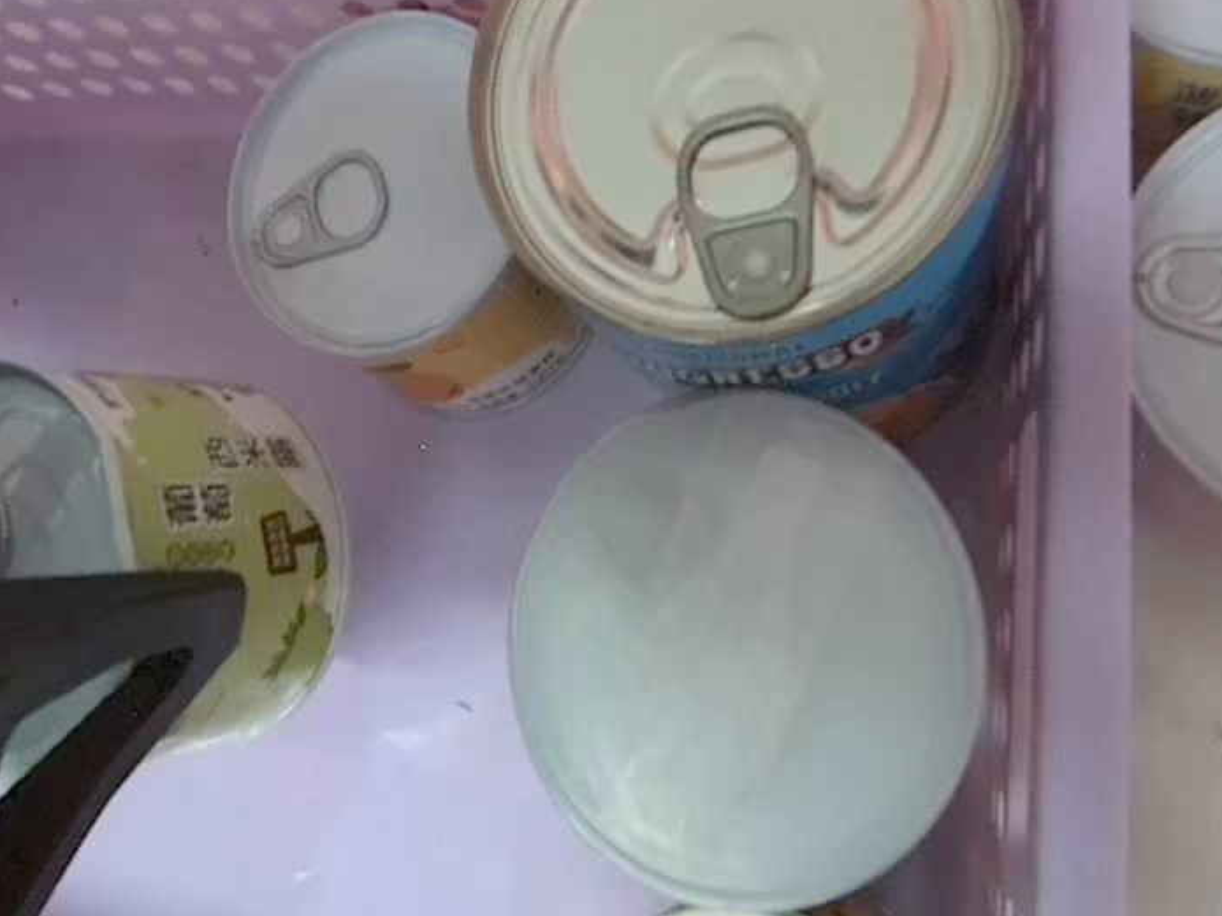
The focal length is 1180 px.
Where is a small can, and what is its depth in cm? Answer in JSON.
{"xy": [746, 81], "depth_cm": 19.2}
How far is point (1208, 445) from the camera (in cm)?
19.9
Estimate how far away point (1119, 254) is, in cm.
19.1
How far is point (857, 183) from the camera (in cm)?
18.1
